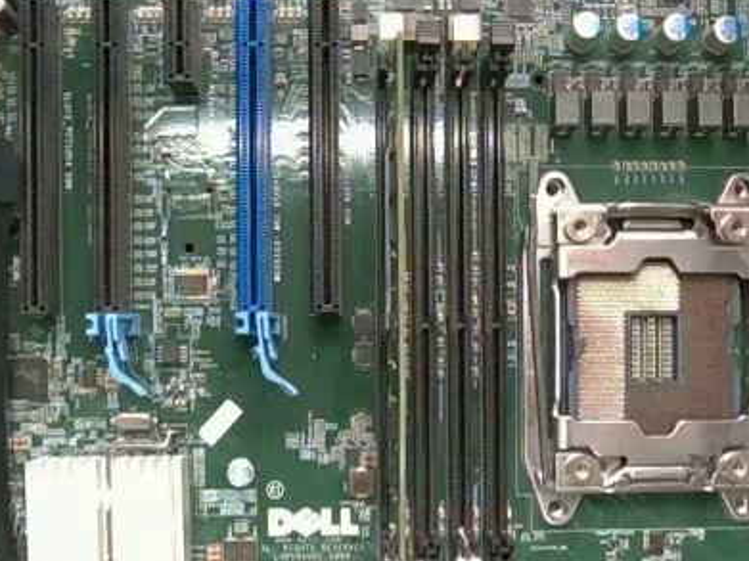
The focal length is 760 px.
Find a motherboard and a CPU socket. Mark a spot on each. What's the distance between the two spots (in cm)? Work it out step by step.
Motherboard: at (399, 261), depth: about 21.8 cm
CPU socket: at (650, 341), depth: about 22.1 cm
Offset across the image: about 7.8 cm
Depth offset = 22.1 - 21.8 = 0.3 cm
Total distance = sqrt(offset across the image^2 + depth offset^2) = sqrt(7.8^2 + 0.3^2) = 7.8 cm
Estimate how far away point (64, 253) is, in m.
0.219
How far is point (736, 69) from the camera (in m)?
0.223
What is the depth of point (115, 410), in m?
0.220
